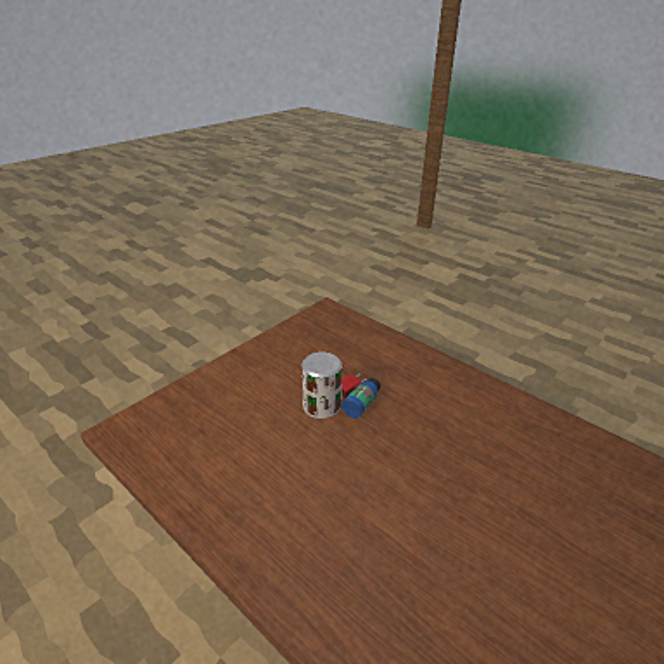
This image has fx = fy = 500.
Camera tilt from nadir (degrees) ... 55
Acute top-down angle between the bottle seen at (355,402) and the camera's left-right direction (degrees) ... 56
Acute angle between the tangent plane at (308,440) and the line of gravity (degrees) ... 90
